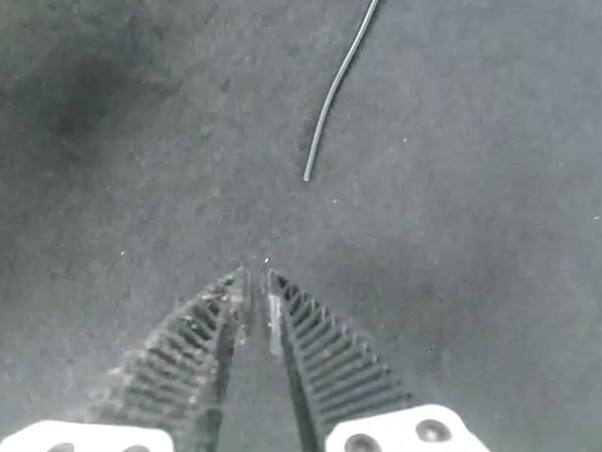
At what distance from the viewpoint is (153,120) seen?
7.28 inches

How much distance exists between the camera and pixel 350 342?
101 mm

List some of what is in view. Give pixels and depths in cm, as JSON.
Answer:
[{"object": "black cloth", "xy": [460, 191], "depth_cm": 21.8}]

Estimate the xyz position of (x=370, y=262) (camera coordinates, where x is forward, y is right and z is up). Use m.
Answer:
(0.212, 0.032, -0.017)

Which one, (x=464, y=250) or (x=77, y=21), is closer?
(x=77, y=21)

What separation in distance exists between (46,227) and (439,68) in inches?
7.13

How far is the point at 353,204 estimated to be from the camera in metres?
0.207

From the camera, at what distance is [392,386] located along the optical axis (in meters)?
0.089

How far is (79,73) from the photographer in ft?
0.582

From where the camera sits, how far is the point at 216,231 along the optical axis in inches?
7.66

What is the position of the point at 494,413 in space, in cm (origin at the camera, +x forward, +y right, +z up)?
(23.4, 9.7, -9.4)

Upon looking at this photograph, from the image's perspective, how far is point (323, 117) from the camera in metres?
0.198

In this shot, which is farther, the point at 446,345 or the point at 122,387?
the point at 446,345

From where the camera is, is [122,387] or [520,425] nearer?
[122,387]

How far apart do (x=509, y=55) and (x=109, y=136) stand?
183mm

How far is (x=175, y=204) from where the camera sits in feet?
0.623

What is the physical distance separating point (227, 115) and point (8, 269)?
10.6cm
